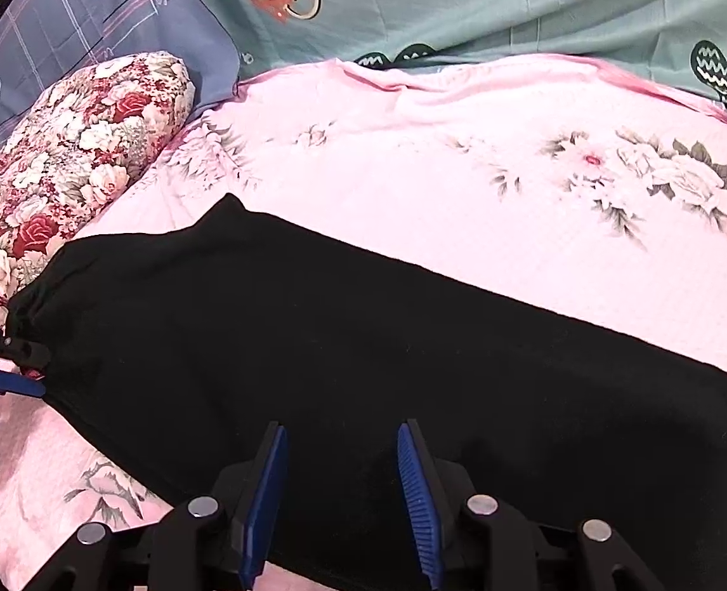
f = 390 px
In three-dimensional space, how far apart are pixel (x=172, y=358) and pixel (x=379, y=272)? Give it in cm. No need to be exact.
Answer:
15 centimetres.
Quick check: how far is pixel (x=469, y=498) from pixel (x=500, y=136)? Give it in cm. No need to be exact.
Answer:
38 centimetres.
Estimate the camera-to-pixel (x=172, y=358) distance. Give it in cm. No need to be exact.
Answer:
24 centimetres.
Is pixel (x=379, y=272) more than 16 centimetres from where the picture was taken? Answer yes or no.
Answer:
Yes.
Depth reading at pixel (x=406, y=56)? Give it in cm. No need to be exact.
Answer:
53 centimetres.
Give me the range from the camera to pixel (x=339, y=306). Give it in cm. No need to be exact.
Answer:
25 centimetres.
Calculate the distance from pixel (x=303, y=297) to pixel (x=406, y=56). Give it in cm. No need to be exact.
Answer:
47 centimetres.
